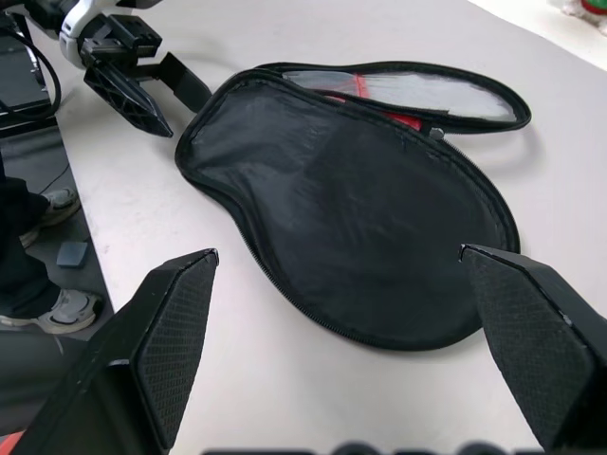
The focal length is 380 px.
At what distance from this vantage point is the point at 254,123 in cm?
31.6

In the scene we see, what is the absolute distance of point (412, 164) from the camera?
0.28 metres

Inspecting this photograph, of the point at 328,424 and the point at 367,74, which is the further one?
the point at 367,74

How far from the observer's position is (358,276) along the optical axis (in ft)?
0.79

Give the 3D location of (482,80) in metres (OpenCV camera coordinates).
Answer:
(0.184, -0.147, 0.373)

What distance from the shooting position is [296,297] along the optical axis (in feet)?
0.76

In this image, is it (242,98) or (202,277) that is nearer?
(202,277)

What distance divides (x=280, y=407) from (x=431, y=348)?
9.0 centimetres

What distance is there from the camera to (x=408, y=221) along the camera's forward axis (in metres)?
0.26

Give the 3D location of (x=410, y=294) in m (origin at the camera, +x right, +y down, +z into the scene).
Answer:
(0.069, 0.042, 0.233)

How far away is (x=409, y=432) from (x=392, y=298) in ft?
0.24

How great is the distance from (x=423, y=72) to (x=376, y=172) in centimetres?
16.9

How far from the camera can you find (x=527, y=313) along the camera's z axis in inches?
2.95

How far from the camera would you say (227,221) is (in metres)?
0.28

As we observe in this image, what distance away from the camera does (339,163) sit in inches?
11.33

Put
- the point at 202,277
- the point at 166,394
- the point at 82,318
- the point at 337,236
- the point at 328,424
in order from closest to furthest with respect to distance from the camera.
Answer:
the point at 166,394
the point at 202,277
the point at 328,424
the point at 337,236
the point at 82,318

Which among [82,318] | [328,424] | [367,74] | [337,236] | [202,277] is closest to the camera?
[202,277]

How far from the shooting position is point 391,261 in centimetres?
24.7

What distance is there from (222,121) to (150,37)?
0.277ft

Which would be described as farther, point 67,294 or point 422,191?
point 67,294

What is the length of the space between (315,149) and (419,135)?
82mm

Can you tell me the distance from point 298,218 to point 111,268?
0.13 m

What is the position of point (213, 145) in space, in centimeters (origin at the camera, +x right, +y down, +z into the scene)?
(-7.0, -6.7, 30.9)
